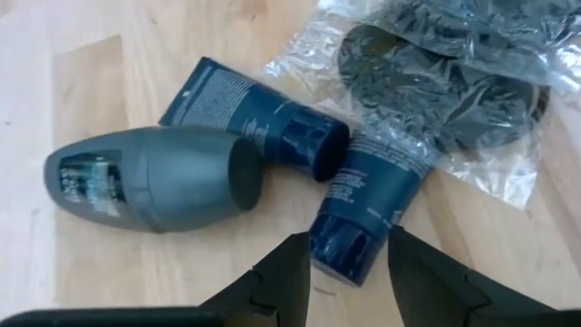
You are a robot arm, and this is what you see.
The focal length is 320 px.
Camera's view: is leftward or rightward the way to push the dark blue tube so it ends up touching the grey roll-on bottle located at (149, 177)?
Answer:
leftward
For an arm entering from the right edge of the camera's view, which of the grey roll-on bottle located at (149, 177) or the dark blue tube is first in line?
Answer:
the dark blue tube
